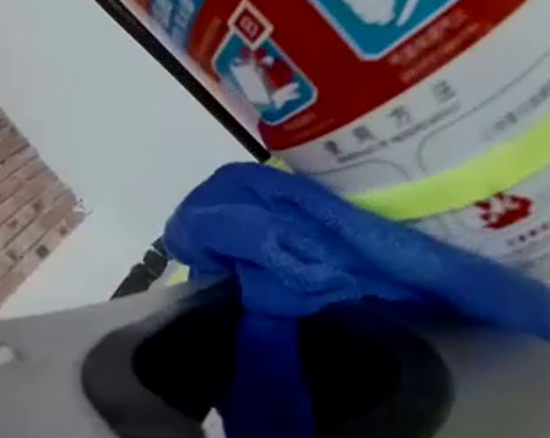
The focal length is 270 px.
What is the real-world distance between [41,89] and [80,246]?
558mm

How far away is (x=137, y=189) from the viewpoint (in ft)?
2.634

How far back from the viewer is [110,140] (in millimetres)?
699

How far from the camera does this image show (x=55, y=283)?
75.6cm

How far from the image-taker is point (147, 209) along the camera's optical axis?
85.1 centimetres

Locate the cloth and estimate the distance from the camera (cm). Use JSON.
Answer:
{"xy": [306, 260], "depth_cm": 8.9}

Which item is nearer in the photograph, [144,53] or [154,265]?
[144,53]

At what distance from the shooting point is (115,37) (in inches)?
19.15

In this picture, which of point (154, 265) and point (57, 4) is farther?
point (154, 265)

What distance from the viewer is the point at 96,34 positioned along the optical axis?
0.486m

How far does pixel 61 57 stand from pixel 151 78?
0.338 metres

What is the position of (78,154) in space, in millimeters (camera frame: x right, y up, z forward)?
(-673, 186, 776)

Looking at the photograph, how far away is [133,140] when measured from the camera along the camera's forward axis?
0.678m

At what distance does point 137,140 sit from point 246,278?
72.7 centimetres

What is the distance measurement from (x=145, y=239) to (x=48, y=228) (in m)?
0.358

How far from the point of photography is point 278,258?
89 millimetres

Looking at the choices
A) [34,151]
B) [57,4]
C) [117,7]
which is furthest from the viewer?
[34,151]

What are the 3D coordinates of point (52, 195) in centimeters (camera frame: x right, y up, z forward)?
(-83.8, 4.5, 84.6)
